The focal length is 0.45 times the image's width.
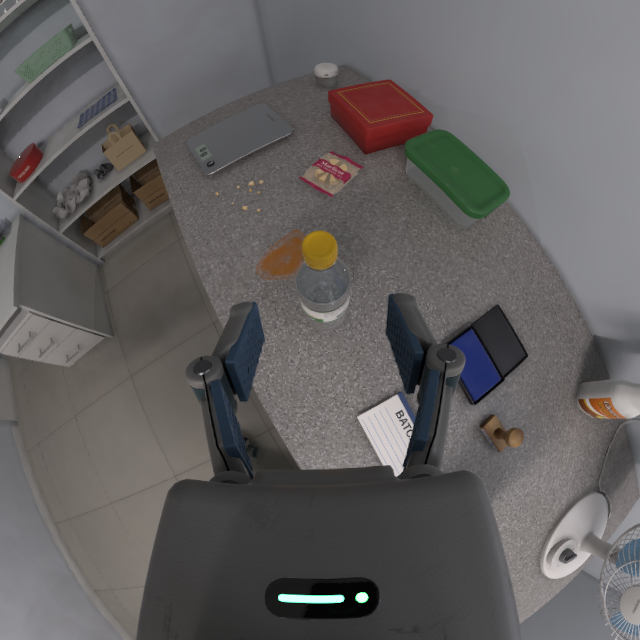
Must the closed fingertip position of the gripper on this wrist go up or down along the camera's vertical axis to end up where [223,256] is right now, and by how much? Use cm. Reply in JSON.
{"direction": "up", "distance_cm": 11.8}

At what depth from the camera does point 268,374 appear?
431 mm

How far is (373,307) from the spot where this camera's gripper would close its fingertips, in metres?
0.324

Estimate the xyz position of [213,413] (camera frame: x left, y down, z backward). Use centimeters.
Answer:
(3.4, 3.0, -8.4)

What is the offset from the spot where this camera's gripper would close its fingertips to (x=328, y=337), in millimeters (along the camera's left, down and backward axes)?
(-11, 22, -304)

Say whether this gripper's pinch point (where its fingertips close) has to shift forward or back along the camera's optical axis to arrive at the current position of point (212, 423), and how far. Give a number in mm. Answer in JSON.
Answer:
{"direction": "back", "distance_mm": 56}

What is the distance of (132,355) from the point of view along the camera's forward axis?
1388mm

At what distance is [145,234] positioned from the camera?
1577 millimetres

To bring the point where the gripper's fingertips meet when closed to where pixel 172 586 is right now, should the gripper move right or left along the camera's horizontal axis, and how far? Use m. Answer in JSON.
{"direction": "left", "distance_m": 0.029}

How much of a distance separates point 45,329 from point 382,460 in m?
1.580

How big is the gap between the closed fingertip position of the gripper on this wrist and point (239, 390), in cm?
4.9

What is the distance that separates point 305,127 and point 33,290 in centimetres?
134.8

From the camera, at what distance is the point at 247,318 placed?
0.417ft

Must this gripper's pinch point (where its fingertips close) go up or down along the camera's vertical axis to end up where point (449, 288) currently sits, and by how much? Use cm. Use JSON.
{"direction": "up", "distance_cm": 5.8}

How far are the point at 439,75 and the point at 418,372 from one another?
661 millimetres

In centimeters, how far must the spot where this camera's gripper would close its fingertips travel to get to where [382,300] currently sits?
33.1

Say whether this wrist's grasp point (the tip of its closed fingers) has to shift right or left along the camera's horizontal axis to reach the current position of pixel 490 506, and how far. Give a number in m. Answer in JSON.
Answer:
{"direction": "right", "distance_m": 0.033}

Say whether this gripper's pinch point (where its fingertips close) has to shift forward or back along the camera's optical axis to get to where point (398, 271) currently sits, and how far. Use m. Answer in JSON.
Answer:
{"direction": "forward", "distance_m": 0.325}

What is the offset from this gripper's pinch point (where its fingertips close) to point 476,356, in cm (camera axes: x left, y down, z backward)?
(-24.6, 5.3, -27.1)

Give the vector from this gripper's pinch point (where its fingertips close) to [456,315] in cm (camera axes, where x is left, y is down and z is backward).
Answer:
(-22.3, -1.2, -30.2)
